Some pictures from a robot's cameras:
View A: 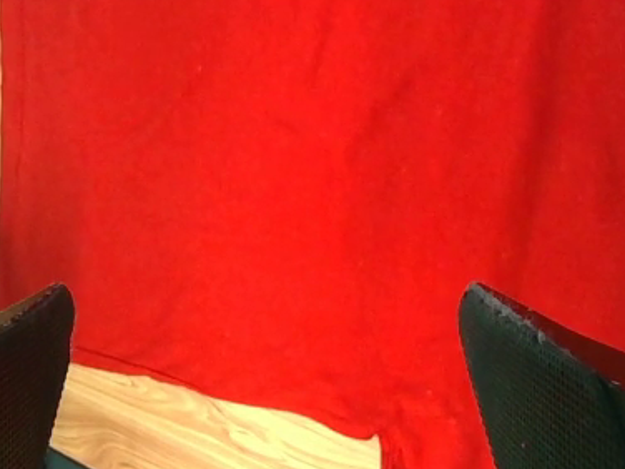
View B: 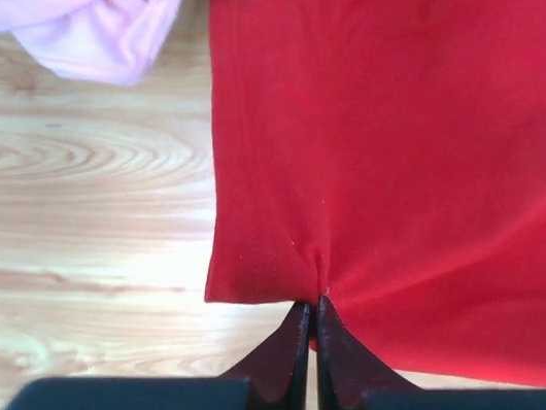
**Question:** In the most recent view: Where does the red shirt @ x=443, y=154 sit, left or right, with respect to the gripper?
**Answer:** Right for the red shirt @ x=443, y=154.

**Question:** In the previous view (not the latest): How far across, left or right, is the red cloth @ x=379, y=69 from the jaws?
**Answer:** That's 5.5 centimetres right.

